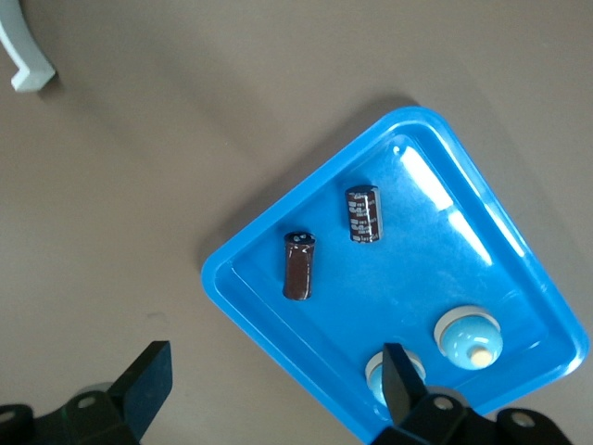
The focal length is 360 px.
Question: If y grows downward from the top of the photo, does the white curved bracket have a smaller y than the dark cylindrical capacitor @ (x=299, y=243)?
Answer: yes

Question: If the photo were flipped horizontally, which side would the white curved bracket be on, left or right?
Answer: right

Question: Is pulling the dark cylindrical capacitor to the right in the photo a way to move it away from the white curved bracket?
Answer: yes

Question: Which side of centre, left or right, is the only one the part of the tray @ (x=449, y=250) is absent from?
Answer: left

